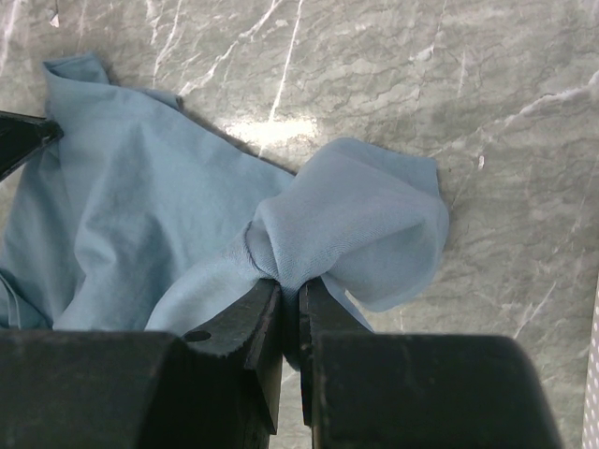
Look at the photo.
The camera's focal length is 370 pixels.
The extra depth of the spot at [302, 99] over the spot at [241, 379] is 8.1 inches.
The scene depth at the spot at [49, 262] is 13.0 inches.
Looking through the camera, the spot at [413, 202] is about 7.7 inches away.
The spot at [235, 411] has a depth from the camera of 2.5 inches.
From the lens, the spot at [109, 173] is about 11.0 inches away.
Measured from the camera, the spot at [557, 181] is 9.6 inches away.
